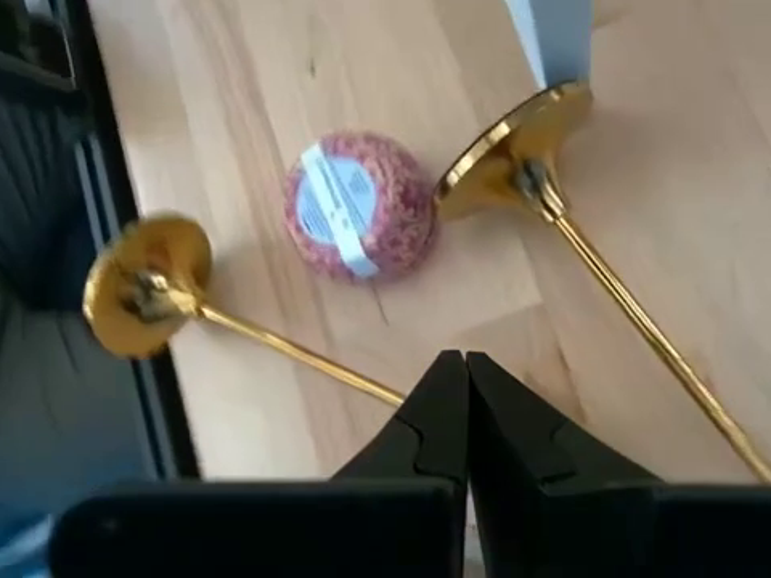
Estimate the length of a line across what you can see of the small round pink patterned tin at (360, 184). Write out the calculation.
Physical size: about 5.5 cm
Endpoints: (360, 132), (360, 280)
Size in the image = 280 - 132 = 148 px
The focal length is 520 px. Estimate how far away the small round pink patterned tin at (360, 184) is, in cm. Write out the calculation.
Distance = focal length * physical size / size in the image = 520 * 5.5 / 148 = 19.3 cm
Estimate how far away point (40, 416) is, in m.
0.536
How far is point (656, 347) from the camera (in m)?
0.190
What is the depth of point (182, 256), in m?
0.221
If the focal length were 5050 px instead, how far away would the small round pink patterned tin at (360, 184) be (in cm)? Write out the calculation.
Distance = focal length * physical size / size in the image = 5050 * 5.5 / 148 = 187.7 cm
